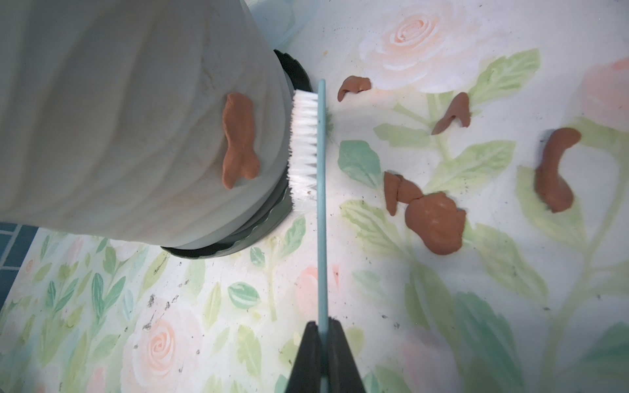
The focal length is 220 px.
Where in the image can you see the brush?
[321, 237]

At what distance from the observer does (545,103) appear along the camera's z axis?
0.144m

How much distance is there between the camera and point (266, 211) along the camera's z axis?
18.3 cm

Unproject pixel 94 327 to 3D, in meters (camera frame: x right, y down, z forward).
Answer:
(-0.265, 0.137, 0.262)

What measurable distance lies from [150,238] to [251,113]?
10.0cm

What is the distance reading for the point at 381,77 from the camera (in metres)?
0.202

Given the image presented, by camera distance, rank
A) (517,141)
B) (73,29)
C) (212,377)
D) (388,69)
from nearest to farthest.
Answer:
(73,29), (517,141), (212,377), (388,69)

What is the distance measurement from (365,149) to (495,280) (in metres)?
0.120

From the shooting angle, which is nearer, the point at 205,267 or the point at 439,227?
the point at 439,227

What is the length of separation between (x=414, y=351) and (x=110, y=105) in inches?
7.49

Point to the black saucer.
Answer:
[300,73]

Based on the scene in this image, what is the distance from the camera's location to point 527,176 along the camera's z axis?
137mm

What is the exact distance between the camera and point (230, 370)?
176 mm

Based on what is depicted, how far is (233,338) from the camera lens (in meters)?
0.184

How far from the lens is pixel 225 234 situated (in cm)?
17.4

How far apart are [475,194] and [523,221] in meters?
0.028

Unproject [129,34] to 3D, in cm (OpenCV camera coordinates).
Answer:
(-7.3, -6.2, 8.6)

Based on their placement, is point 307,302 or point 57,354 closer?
point 307,302

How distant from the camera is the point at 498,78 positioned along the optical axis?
0.528 ft
